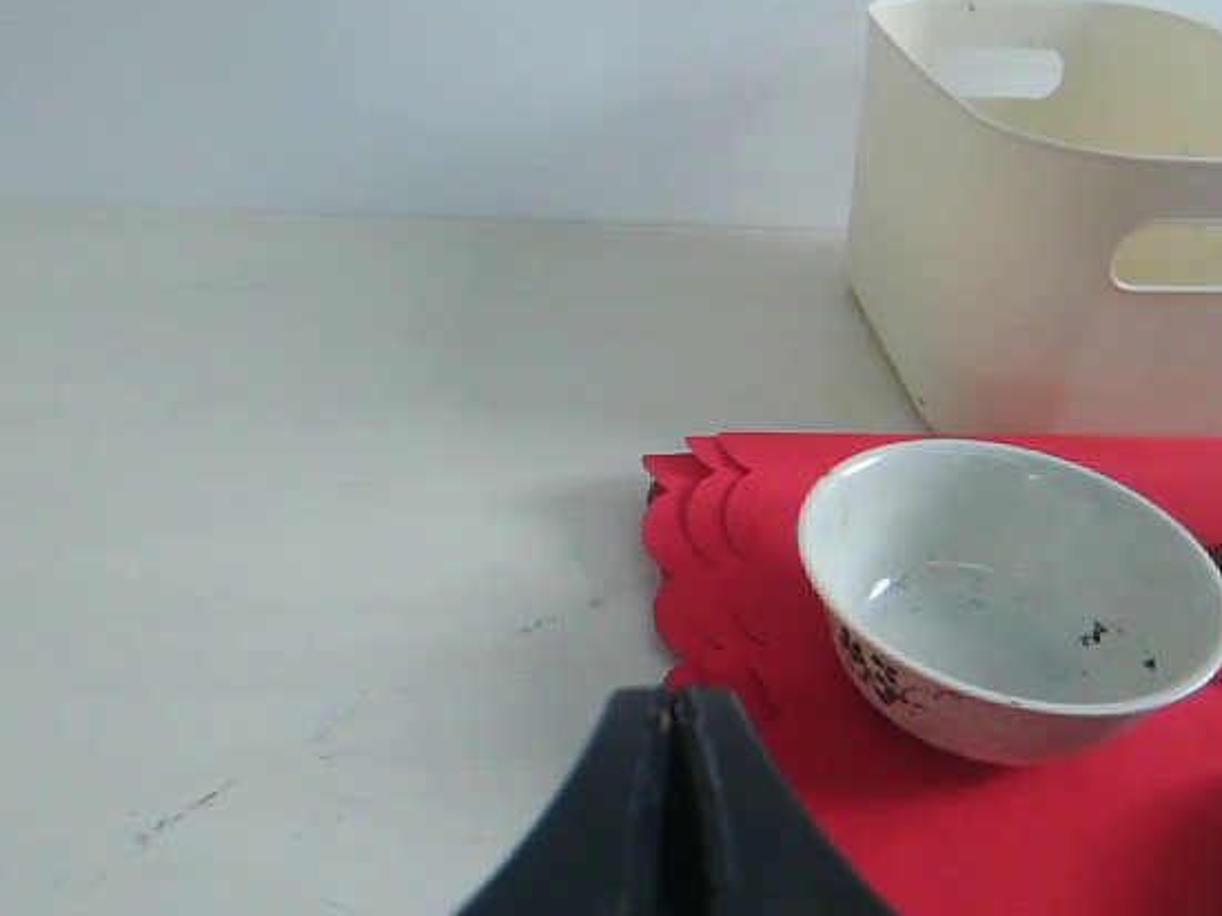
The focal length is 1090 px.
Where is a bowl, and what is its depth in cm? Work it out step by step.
Location: (1016, 602)
Edges: (840, 653), (1177, 522)
Span in the image = √((1177 - 840)² + (653 - 522)²) = 362 px
Actual span ≈ 11.2 cm
Distance = focal length · actual span / span in the image = 1090 · 11.2 / 362 = 33.7 cm
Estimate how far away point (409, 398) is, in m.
0.497
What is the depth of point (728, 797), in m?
0.091
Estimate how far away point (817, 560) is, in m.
0.326
